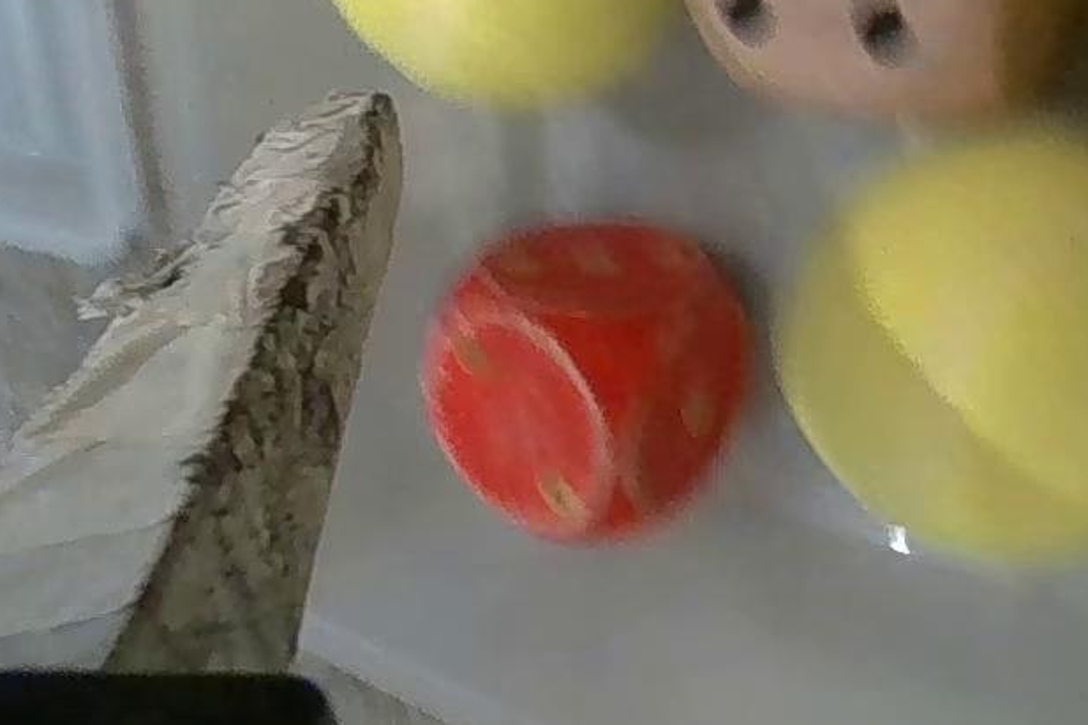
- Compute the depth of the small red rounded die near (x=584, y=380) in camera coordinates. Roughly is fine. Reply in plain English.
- Somewhere near 21 cm.
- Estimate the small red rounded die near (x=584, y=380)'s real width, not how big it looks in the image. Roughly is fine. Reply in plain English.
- Probably around 6 cm.
